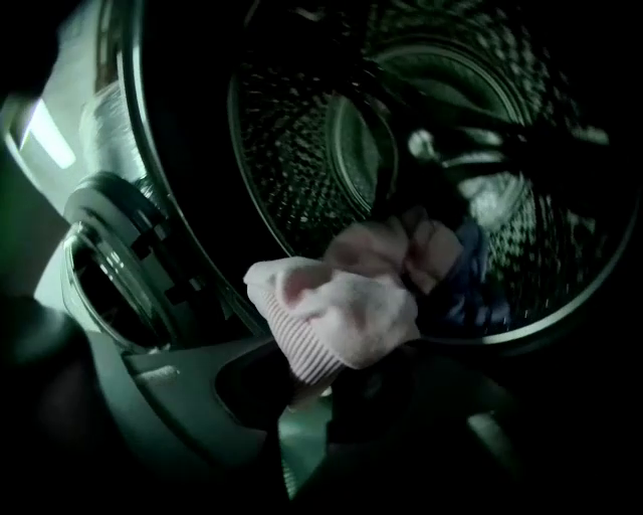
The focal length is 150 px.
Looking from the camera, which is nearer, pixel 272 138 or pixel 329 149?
pixel 272 138

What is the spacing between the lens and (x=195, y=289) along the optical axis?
0.171m

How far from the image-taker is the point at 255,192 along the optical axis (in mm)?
178

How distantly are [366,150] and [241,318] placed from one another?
0.496 meters

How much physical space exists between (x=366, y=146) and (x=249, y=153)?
31.1cm

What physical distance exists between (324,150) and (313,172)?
3.41 inches

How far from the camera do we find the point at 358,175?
43.8 cm

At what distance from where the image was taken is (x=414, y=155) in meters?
0.319

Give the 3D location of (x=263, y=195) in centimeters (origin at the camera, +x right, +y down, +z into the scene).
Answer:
(-11.6, -11.9, 28.4)

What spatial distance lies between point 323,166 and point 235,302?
39.9 cm

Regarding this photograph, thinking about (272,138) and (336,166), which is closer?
(272,138)

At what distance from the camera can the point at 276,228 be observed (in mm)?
202

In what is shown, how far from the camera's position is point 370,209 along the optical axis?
479 millimetres

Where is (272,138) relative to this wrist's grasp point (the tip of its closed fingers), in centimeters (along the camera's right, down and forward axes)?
(-9.1, -28.8, 14.8)

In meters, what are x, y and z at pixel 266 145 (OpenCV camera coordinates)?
(-0.107, -0.214, 0.250)

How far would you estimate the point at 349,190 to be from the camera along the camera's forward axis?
47.1cm

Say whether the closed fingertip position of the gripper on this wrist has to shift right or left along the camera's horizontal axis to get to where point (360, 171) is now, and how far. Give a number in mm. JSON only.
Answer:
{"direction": "right", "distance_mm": 127}

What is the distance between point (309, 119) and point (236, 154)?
0.913ft

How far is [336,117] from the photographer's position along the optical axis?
1.130ft

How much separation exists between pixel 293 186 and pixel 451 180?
15.38 inches

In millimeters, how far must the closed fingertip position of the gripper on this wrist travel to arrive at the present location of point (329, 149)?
474

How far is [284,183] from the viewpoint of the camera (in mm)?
318

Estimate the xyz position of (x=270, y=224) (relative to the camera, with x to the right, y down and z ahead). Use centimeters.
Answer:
(-6.8, -4.0, 19.6)
